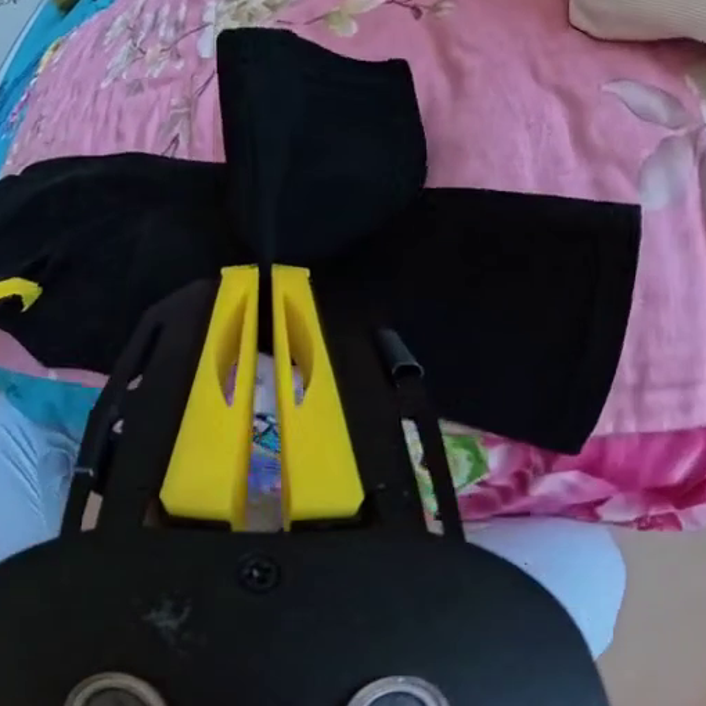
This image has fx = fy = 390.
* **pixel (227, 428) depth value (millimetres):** 71
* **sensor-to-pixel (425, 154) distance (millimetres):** 208
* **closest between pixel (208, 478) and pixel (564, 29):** pixel (208, 478)
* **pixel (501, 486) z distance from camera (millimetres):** 227
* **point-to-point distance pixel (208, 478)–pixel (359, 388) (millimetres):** 36
